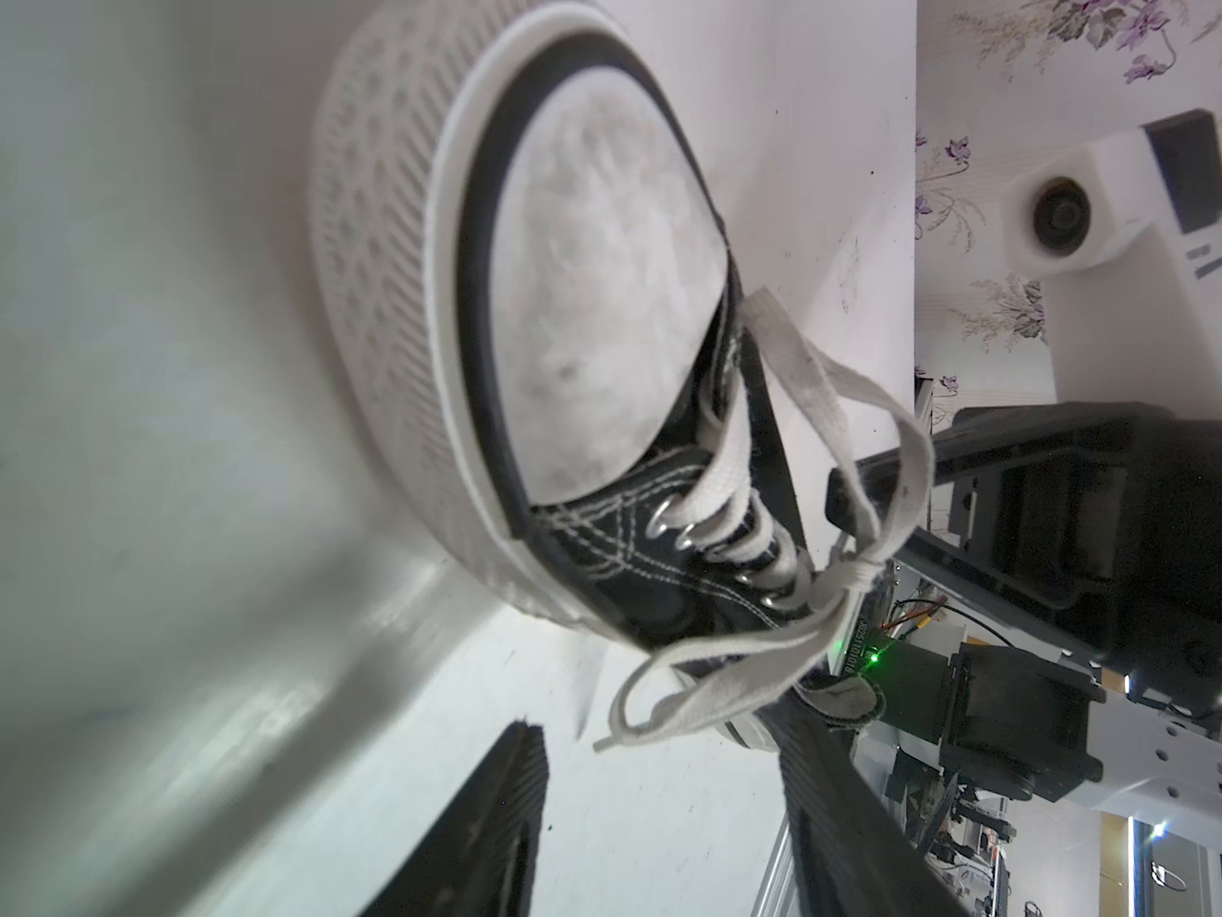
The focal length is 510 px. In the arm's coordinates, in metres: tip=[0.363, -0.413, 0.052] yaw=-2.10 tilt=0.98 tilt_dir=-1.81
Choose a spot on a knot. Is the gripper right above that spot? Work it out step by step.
Knot: at (858, 574)
Where the gripper would land: (518, 659)
Gap right in the picture ~ 0.059 m
Gap up in the picture ~ 0.014 m
Picture right, in the arm's axes = (cos(yaw), sin(yaw)) = (cos(-2.10), sin(-2.10)) = (-0.505, -0.863)
Picture up, in the arm's axes = (-sin(yaw), cos(yaw)) = (0.863, -0.505)
Move = gap right * picture right + gap up * picture up = 0.059 * (-0.505, -0.863) + 0.014 * (0.863, -0.505) = (-0.018, -0.058) m
Target = tip + move = (0.363, -0.413) + (-0.018, -0.058) = (0.345, -0.471) m
Length of the move = sqrt((-0.018)**2 + (-0.058)**2) = 0.061 m
Lined up (within 0.02 m)? 0.061 >= 0.02, so no
